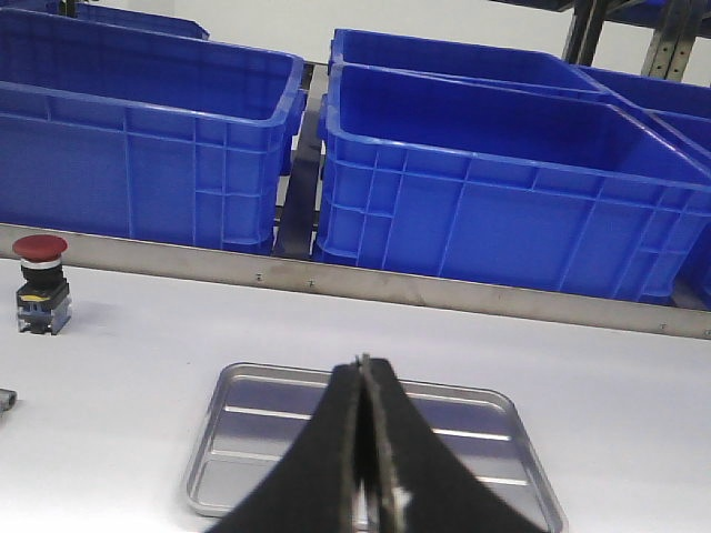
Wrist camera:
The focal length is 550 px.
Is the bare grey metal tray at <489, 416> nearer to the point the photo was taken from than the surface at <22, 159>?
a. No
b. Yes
b.
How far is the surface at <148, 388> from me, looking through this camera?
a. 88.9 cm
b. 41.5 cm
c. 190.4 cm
b.
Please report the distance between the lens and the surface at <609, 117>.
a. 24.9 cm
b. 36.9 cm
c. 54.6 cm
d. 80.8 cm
d.
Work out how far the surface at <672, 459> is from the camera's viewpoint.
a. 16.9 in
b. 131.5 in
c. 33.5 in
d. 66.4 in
a.
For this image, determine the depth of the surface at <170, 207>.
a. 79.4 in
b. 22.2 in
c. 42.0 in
b.
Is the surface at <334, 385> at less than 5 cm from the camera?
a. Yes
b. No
b.
